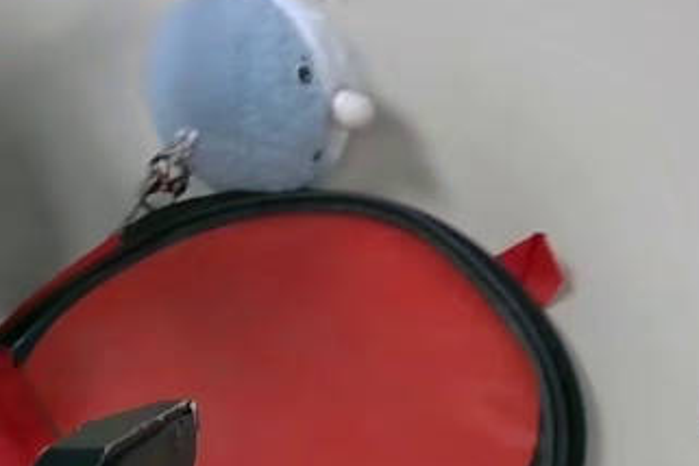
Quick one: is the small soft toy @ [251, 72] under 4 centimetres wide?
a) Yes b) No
b
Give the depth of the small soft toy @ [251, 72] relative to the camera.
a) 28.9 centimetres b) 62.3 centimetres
a
